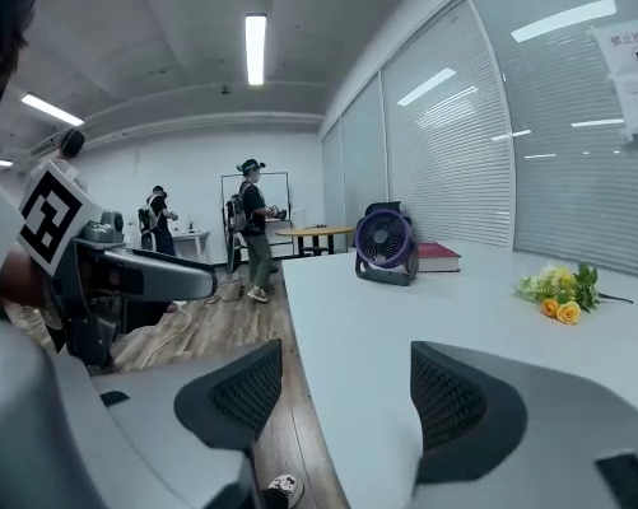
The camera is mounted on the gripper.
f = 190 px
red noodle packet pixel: Red noodle packet not visible.
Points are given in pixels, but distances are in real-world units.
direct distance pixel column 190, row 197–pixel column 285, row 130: 2.29 metres.
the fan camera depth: 0.47 metres.
